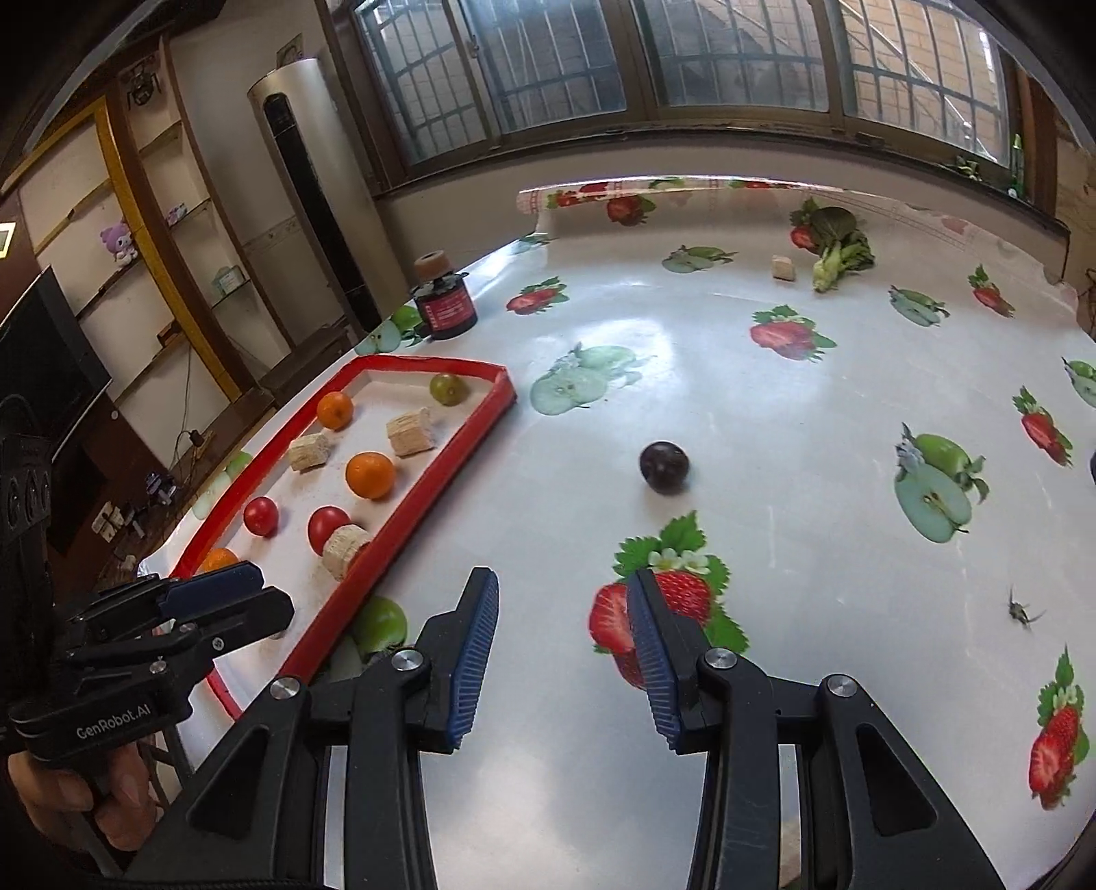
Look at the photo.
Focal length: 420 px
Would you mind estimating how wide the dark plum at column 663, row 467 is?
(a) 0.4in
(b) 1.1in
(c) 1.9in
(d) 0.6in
(b)
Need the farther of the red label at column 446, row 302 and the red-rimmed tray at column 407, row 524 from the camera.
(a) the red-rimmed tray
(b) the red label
(b)
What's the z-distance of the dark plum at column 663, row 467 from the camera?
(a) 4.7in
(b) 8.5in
(b)
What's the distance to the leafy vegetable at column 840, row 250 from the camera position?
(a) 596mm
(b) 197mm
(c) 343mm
(c)
